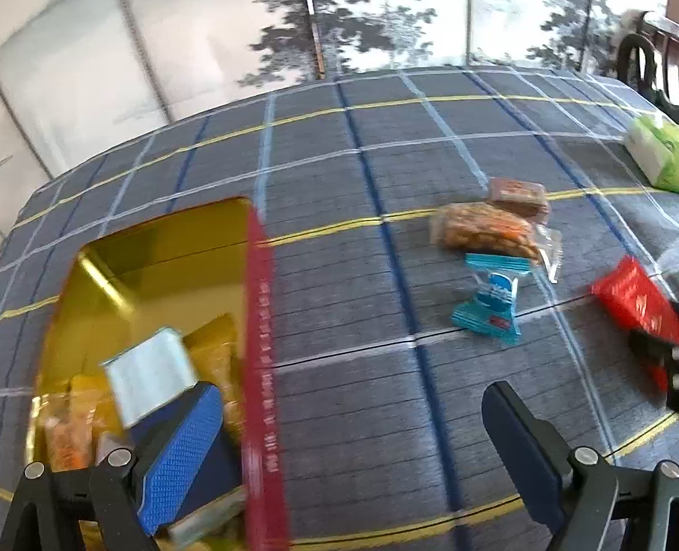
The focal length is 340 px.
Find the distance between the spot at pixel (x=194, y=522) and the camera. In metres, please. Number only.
0.120
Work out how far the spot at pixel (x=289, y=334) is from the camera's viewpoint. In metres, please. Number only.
0.220
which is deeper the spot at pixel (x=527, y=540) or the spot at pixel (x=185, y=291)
spot at pixel (x=185, y=291)
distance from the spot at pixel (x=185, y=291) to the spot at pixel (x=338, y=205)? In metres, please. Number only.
0.146
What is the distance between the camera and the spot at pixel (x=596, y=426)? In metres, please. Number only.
0.148
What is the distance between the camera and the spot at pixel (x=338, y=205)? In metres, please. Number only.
0.290
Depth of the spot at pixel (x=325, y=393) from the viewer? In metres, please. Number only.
0.192
